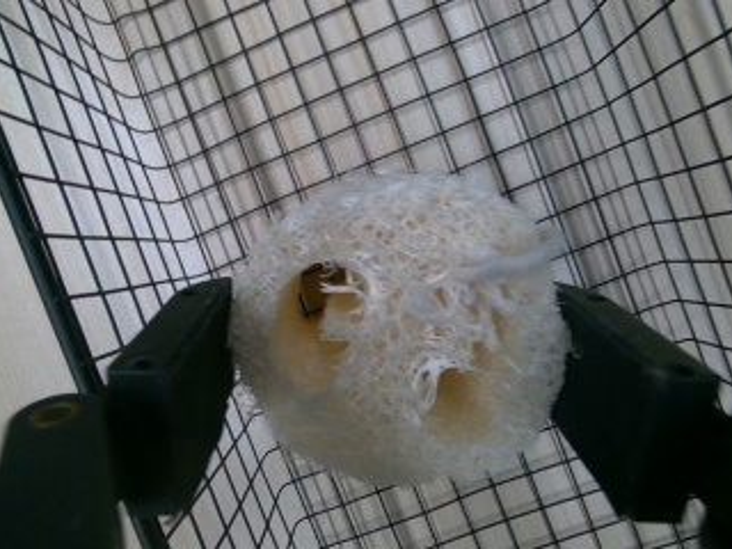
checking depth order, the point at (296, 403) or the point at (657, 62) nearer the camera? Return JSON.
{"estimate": "point at (296, 403)"}
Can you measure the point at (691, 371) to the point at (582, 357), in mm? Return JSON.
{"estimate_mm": 17}
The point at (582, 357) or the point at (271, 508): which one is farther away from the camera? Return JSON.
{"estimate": "point at (271, 508)"}
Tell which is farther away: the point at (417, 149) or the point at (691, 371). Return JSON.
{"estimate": "point at (417, 149)"}
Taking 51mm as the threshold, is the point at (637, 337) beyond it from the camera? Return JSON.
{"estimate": true}
